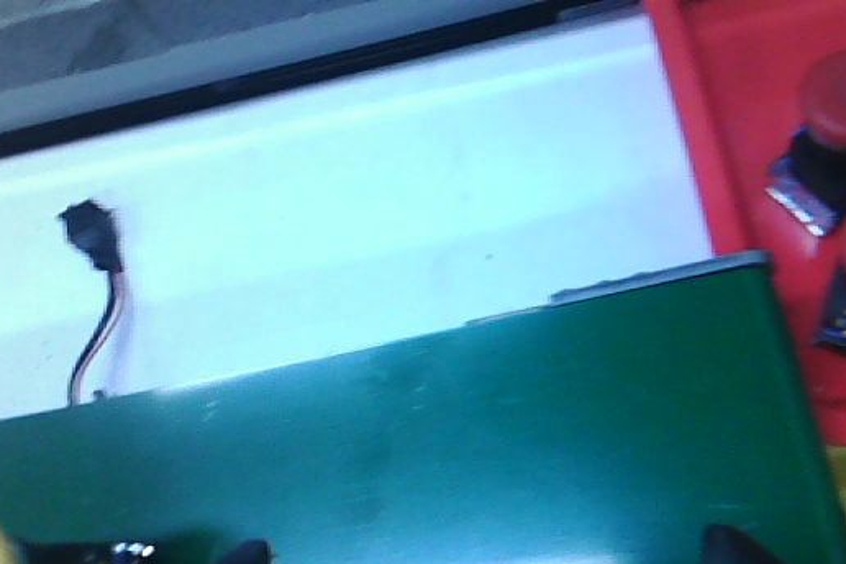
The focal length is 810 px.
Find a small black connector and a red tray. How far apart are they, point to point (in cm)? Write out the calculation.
Small black connector: at (89, 225), depth ≈ 41.0 cm
Red tray: at (738, 56), depth ≈ 38.4 cm
Gap across the image ≈ 32.7 cm
Depth gap = 41.0 − 38.4 = 2.6 cm
Total distance = √(gap across the image² + depth gap²) = √(32.7² + 2.6²) = 32.8 cm
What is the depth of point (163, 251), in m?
0.414
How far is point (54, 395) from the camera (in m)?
0.402
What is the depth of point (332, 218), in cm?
40.1
